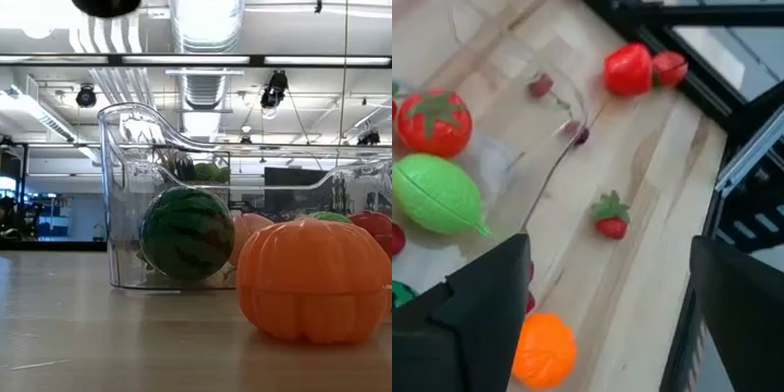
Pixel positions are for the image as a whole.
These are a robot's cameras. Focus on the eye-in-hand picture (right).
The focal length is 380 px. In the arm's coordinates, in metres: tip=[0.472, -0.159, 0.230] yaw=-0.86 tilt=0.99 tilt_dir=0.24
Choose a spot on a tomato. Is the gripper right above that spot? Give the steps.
Tomato: pixel (436, 123)
Going straight down, the gripper lands at: (422, 330)
Error right in the image ≈ -0.029 m (measured parallel to the ground, though from here the point appears right of the landing spot)
Error up in the image ≈ 0.133 m
Image right, in the arm's axes = (cos(yaw), sin(yaw)) = (cos(-0.86), sin(-0.86)) = (0.652, -0.758)
Image up, in the arm's axes = (-sin(yaw), cos(yaw)) = (0.758, 0.652)
Move = error right × image right + error up × image up = -0.029 × (0.652, -0.758) + 0.133 × (0.758, 0.652) = (0.082, 0.109) m
New position = tip + move = (0.472, -0.159) + (0.082, 0.109) = (0.554, -0.050) m
Length of the move = √(0.082² + 0.109²) = 0.136 m
Lined up (within 0.02 m)? 0.136 ≥ 0.02, so no
